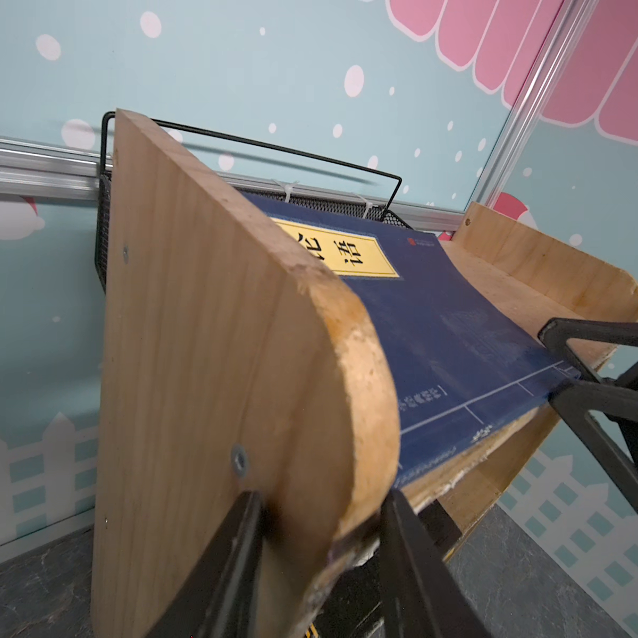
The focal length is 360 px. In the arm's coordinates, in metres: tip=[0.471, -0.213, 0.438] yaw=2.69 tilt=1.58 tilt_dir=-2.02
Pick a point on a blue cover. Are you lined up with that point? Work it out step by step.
Blue cover: pixel (473, 373)
Spot straight below the gripper: (315, 514)
Offset right in the picture ~ 0.072 m
Offset up in the picture ~ 0.070 m
Picture right, in the arm's axes = (cos(yaw), sin(yaw)) = (cos(2.69), sin(2.69)) = (-0.900, 0.436)
Picture up, in the arm's axes = (-sin(yaw), cos(yaw)) = (-0.436, -0.900)
Move = offset right * picture right + offset up * picture up = 0.072 * (-0.900, 0.436) + 0.070 * (-0.436, -0.900) = (-0.095, -0.032) m
New position = tip + move = (0.471, -0.213) + (-0.095, -0.032) = (0.376, -0.245) m
Length of the move = sqrt((-0.095)**2 + (-0.032)**2) = 0.100 m
Lined up (within 0.02 m)? 0.100 >= 0.02, so no
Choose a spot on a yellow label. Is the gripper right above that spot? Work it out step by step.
Yellow label: pixel (352, 253)
Spot straight below the gripper: (315, 514)
Offset right in the picture ~ 0.013 m
Offset up in the picture ~ 0.125 m
Picture right, in the arm's axes = (cos(yaw), sin(yaw)) = (cos(2.69), sin(2.69)) = (-0.900, 0.436)
Picture up, in the arm's axes = (-sin(yaw), cos(yaw)) = (-0.436, -0.900)
Move = offset right * picture right + offset up * picture up = 0.013 * (-0.900, 0.436) + 0.125 * (-0.436, -0.900) = (-0.066, -0.107) m
New position = tip + move = (0.471, -0.213) + (-0.066, -0.107) = (0.405, -0.320) m
Length of the move = sqrt((-0.066)**2 + (-0.107)**2) = 0.126 m
Lined up (within 0.02 m)? 0.126 >= 0.02, so no
